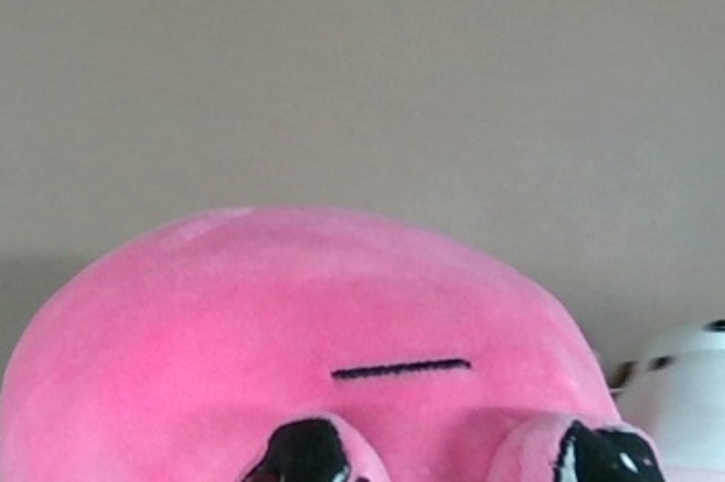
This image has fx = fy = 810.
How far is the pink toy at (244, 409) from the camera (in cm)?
19.4
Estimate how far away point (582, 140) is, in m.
0.536
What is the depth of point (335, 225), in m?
0.222
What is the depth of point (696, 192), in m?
0.554
